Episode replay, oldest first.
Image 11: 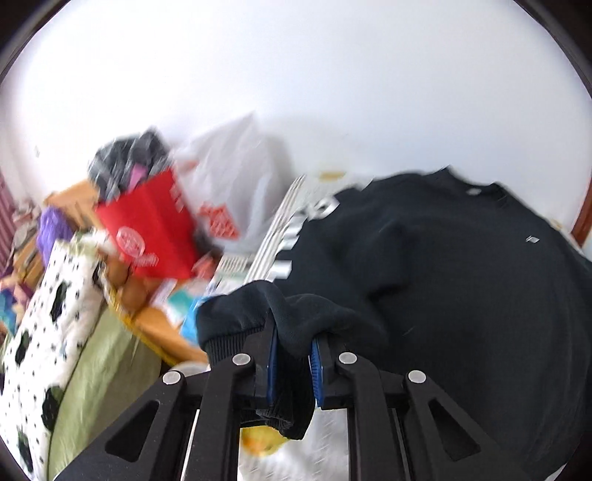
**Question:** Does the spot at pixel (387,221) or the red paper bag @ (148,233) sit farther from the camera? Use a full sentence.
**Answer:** Between the spot at pixel (387,221) and the red paper bag @ (148,233), the one lying at greater depth is the red paper bag @ (148,233).

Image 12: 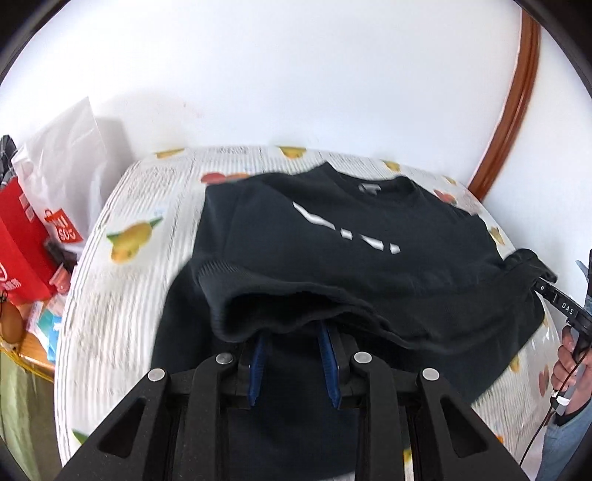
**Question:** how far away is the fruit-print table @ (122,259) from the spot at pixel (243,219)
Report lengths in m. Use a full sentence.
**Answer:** The actual distance between the spot at pixel (243,219) and the fruit-print table @ (122,259) is close to 0.148 meters.

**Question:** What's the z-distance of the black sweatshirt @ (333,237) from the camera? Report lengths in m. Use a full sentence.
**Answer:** From where the picture was taken, the black sweatshirt @ (333,237) is about 0.249 meters away.

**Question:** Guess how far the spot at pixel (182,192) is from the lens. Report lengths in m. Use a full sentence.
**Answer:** Measured from the camera, the spot at pixel (182,192) is 0.288 meters away.

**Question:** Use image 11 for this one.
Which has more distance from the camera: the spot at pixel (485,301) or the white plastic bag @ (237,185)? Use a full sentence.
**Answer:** As for the white plastic bag @ (237,185) and the spot at pixel (485,301), the farther away is the white plastic bag @ (237,185).

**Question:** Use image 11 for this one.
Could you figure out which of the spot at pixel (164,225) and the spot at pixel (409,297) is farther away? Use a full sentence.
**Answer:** Seen from the camera, of the spot at pixel (164,225) and the spot at pixel (409,297) the further one is the spot at pixel (164,225).

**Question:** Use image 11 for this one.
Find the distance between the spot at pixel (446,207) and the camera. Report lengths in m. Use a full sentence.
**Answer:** The depth of the spot at pixel (446,207) is 0.339 meters.

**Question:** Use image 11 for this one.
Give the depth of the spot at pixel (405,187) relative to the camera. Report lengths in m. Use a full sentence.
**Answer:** As far as I can tell, the spot at pixel (405,187) is 0.366 meters from the camera.

